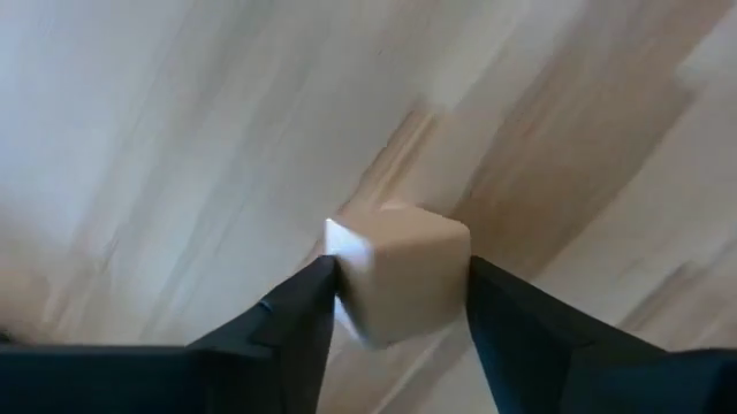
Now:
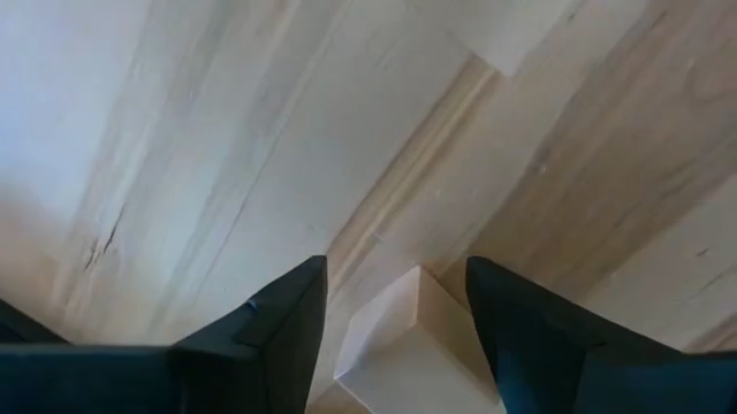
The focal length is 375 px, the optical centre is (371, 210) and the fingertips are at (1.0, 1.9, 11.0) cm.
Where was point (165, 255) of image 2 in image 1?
[157, 272]
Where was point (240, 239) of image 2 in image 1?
[230, 250]
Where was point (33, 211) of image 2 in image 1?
[33, 236]
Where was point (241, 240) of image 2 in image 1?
[231, 251]
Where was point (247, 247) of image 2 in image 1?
[235, 257]
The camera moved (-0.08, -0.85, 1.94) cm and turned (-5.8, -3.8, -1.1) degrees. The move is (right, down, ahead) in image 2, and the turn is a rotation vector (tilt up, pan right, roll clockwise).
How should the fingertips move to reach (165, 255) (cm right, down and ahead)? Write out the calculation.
Match in image 1: (157, 272)
Lens distortion: small
Without the rotation = (157, 272) rotated by (5.8, 3.8, 1.1) degrees = (190, 228)
Disparity in y = 228 - 255 = -27 px
Pixels from centre = 228 - 210 = 18 px
Depth = (focal length * move down - pixels from centre * move ahead) / disparity = (375 * (-0.85) - 18 * 1.94) / (-27) = (-318.75 - 34.92) / (-27) = -353.67 / (-27) = 13.1 cm
Right of the camera = (x - centre x) * depth / focal length = (165 - 371) * 13.1 / 375 = -7.2 cm
Down from the camera = (y - centre y) * depth / focal length = (255 - 210) * 13.1 / 375 = 1.6 cm
Offset = (right, down, depth) - fingertips = (-7.2, 1.6, 13.1) - (1.0, 1.9, 11.0) = (-8.2, -0.3, 2.1) cm
If I closed now, would that point be between the fingertips? no
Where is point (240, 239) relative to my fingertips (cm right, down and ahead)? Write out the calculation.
Match in image 1: (230, 250)
Lens distortion: small
Without the rotation = (230, 250) rotated by (5.8, 3.8, 1.1) degrees = (258, 209)
Disparity in y = 209 - 239 = -30 px
Pixels from centre = 209 - 210 = -1 px
Depth = (focal length * move down - pixels from centre * move ahead) / disparity = (375 * (-0.85) - (-1) * 1.94) / (-30) = (-318.75 - (-1.94)) / (-30) = -316.81 / (-30) = 10.6 cm
Right of the camera = (x - centre x) * depth / focal length = (240 - 371) * 10.6 / 375 = -3.7 cm
Down from the camera = (y - centre y) * depth / focal length = (239 - 210) * 10.6 / 375 = 0.8 cm
Offset = (right, down, depth) - fingertips = (-3.7, 0.8, 10.6) - (1.0, 1.9, 11.0) = (-4.7, -1.1, -0.4) cm
If I closed now, would that point be between the fingertips? maybe
